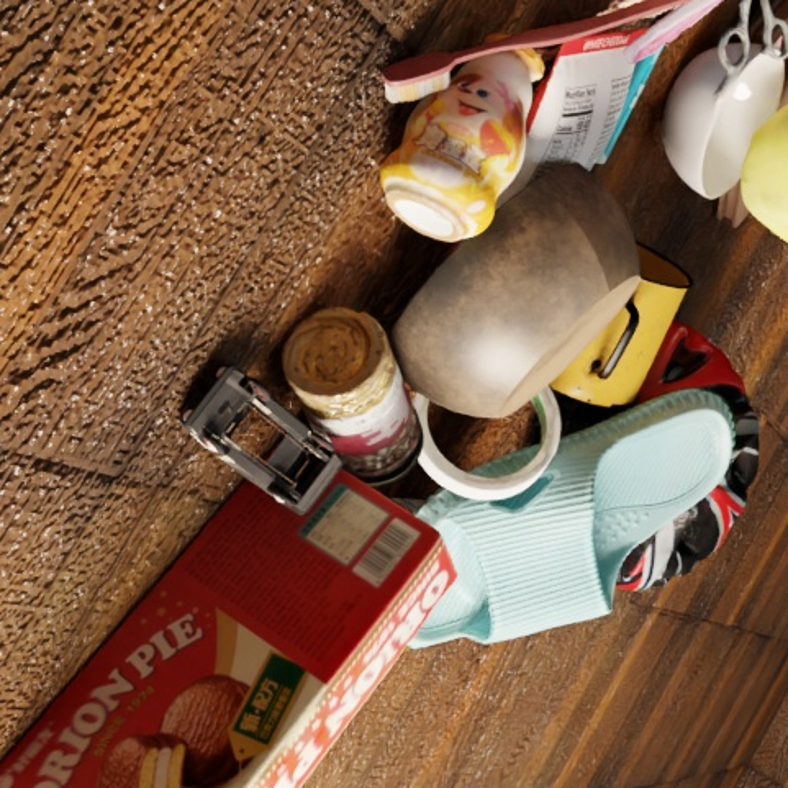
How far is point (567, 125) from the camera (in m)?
0.863
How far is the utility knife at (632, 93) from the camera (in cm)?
98.2
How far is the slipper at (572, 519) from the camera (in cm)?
96.6
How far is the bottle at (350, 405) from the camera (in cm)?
81.4
